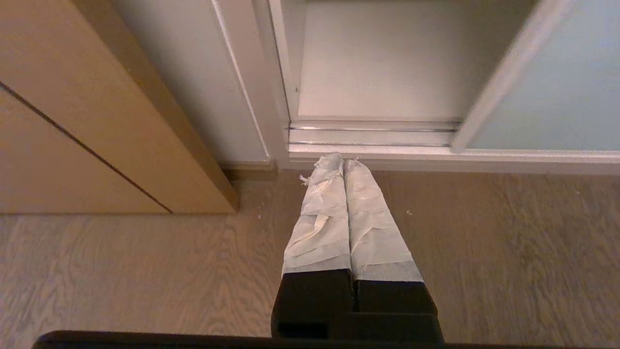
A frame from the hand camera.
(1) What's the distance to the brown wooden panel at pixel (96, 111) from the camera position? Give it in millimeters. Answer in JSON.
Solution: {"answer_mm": 395}
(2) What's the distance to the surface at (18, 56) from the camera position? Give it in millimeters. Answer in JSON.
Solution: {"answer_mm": 317}
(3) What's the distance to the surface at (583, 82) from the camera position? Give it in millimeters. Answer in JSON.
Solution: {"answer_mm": 526}
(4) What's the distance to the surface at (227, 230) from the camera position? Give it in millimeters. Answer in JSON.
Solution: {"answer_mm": 751}
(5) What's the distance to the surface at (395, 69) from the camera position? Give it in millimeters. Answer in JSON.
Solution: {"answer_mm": 841}
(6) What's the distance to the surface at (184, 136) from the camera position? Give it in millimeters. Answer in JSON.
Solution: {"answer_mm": 471}
